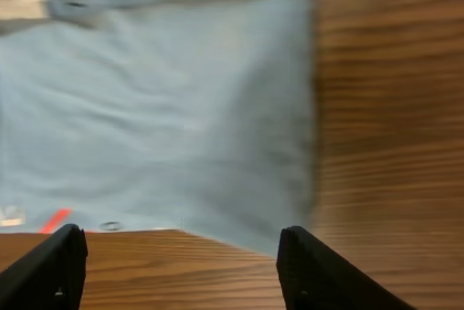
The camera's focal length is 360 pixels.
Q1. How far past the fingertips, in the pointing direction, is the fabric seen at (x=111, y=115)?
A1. 0.160 m.

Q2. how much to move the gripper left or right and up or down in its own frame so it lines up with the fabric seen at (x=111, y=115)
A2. Left by 0.050 m / down by 0.037 m.

